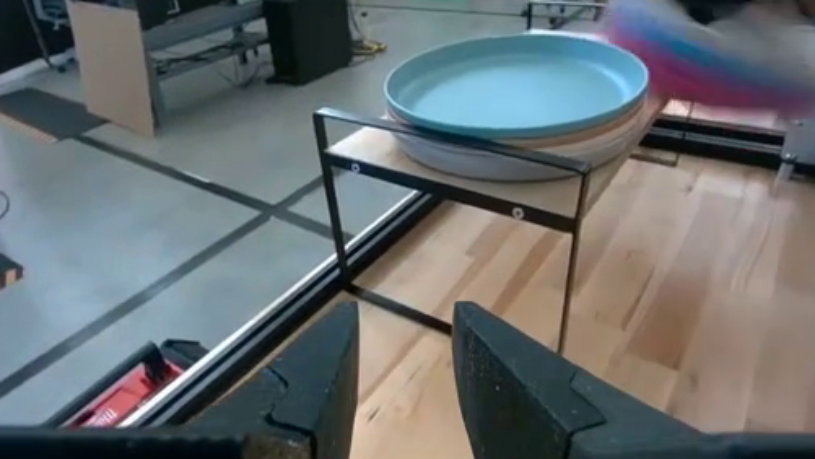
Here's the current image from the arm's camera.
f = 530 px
Projected onto the approach axis, the distance from the fingertips to the teal plate at x=516, y=87 comes to 33 cm.
For a straight-on approach to the teal plate at x=516, y=87, shift the end effector 11 cm to the right and 2 cm up.
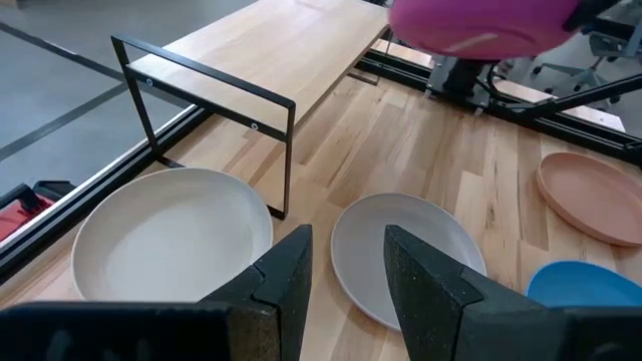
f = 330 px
Projected onto the approach axis, the distance from the fingertips to the cream plate at x=167, y=245 comes to 23 cm.
For a straight-on approach to the cream plate at x=167, y=245, shift the end effector 19 cm to the left and 14 cm down.
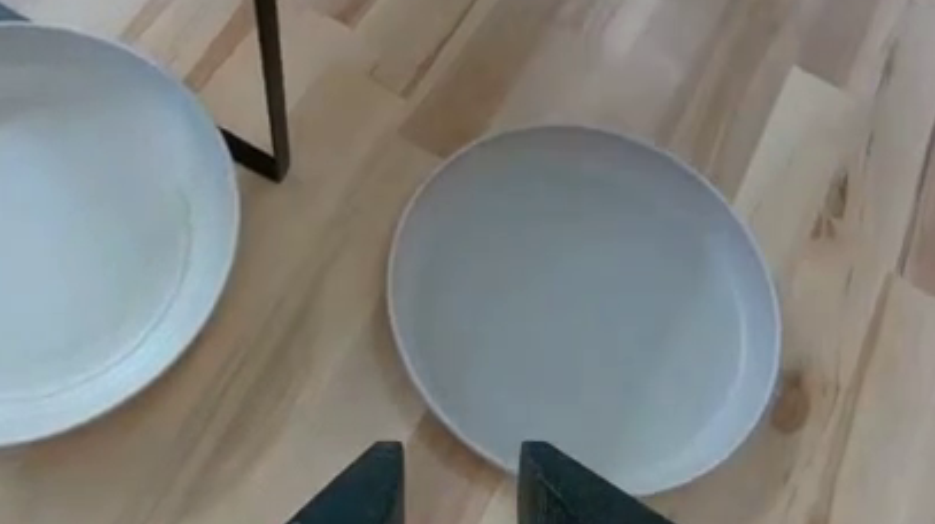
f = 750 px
Projected onto the approach axis, the distance from the fingertips to the grey plate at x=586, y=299 comes to 25 cm.
